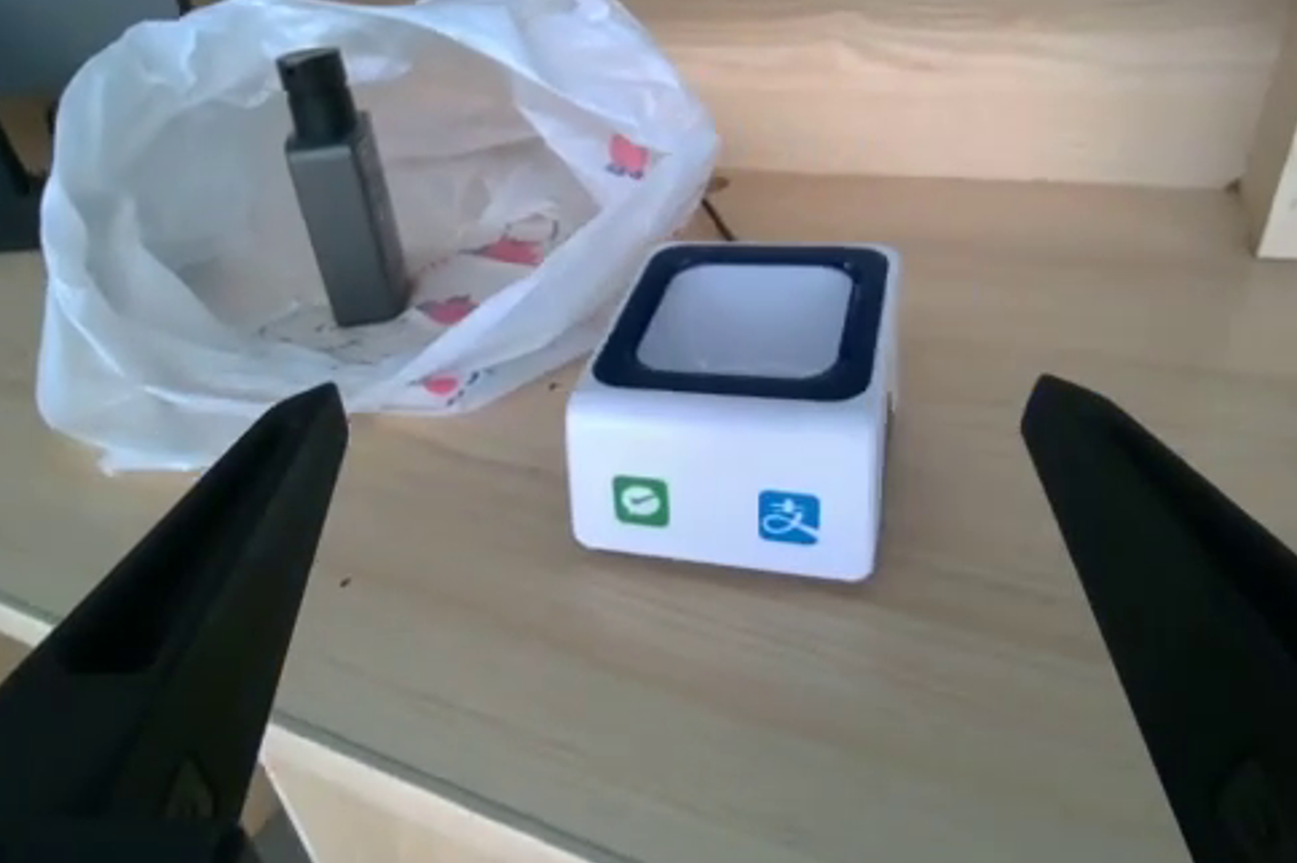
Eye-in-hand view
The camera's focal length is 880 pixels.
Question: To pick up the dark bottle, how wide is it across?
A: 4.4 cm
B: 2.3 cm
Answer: A

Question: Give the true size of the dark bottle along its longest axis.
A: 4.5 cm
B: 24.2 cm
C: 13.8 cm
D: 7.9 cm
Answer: C

